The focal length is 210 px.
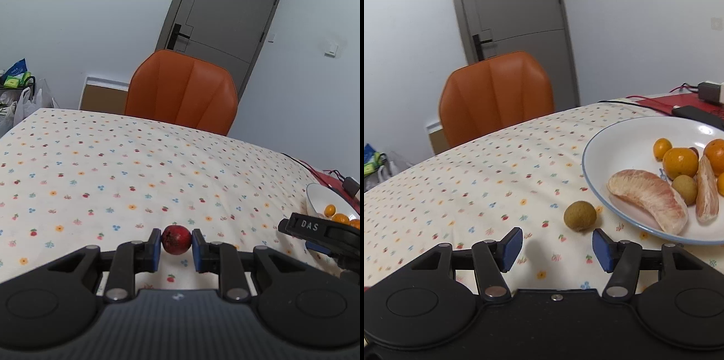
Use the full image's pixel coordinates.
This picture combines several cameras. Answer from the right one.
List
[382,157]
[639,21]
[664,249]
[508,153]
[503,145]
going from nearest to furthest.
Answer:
1. [664,249]
2. [508,153]
3. [503,145]
4. [639,21]
5. [382,157]

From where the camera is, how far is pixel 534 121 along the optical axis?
423mm

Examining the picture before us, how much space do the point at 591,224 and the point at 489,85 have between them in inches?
32.64

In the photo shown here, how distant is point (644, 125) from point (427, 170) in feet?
1.223

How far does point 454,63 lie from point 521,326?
180.9 cm

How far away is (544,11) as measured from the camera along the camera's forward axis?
1.312 meters

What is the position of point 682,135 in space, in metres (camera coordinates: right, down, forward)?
(0.183, -0.061, 0.226)

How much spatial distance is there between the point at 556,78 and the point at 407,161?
1.486 m

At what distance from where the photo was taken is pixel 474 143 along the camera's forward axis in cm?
39.4

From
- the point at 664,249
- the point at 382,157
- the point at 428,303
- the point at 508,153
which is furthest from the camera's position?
the point at 382,157

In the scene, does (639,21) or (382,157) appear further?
(382,157)

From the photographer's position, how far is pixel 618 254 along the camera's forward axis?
0.088 metres

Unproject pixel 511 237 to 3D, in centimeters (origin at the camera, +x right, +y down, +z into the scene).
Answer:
(-1.9, 3.4, 11.7)

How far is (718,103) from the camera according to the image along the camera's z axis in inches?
14.16

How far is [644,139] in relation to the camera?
24.0cm

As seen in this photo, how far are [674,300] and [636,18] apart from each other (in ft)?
3.932

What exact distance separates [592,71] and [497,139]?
4.478 ft

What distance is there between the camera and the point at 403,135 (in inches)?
59.57

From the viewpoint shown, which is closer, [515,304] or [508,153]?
[515,304]

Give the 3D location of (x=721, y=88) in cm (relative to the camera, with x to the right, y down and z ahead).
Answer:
(40.9, -21.9, 31.0)

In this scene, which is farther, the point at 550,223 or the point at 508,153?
the point at 508,153

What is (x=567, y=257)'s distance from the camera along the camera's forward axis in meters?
0.159

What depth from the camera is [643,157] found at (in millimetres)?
229
